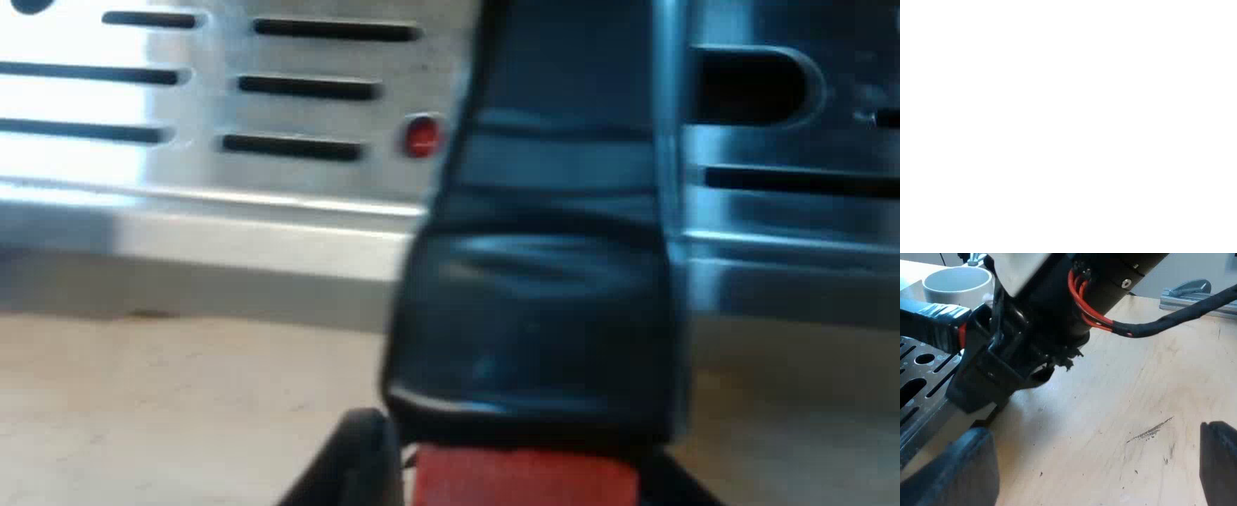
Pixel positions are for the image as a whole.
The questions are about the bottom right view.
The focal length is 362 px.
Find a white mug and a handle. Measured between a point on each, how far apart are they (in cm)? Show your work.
White mug: pixel (955, 283), depth ≈ 47.4 cm
Handle: pixel (925, 319), depth ≈ 22.9 cm
Offset across the image ≈ 10.7 cm
Depth offset = 47.4 − 22.9 = 24.5 cm
Straight-line distance = √(offset across the image² + depth offset²) = √(10.7² + 24.5²) = 26.7 cm
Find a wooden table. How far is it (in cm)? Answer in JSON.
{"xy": [1129, 394], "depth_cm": 41.8}
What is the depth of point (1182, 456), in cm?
34.5
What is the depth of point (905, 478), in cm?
27.2
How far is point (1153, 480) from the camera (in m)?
0.322
